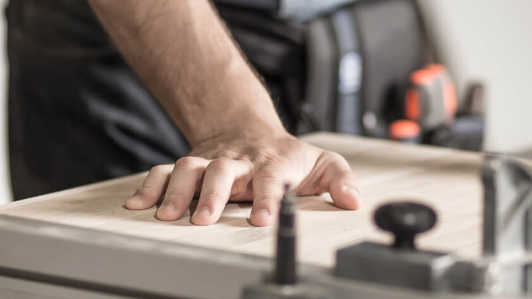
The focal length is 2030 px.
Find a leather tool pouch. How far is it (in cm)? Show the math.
Pixel: (338, 60)
Endpoints: (253, 65), (425, 53)
Apparent size = sqrt((425 - 253)**2 + (65 - 53)**2) = 172 px
Physical size ~ 20.0 cm
Distance = focal length * physical size / apparent size = 2030 * 20.0 / 172 = 236.0 cm
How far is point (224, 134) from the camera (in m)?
1.757
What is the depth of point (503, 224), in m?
1.381
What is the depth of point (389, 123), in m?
2.459
